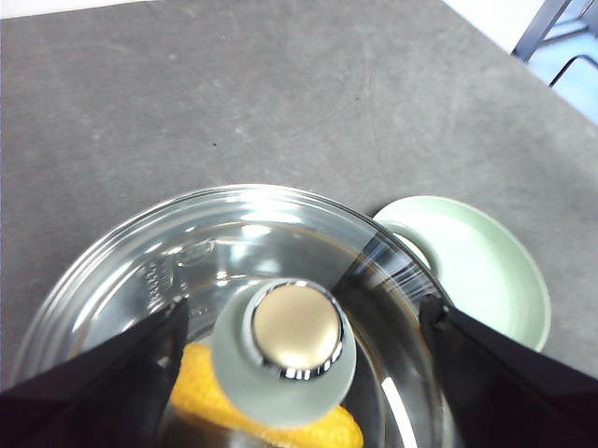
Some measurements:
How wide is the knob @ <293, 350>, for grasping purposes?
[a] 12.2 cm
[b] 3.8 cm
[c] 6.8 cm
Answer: b
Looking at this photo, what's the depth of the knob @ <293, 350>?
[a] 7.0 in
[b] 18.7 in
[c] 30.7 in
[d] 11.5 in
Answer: a
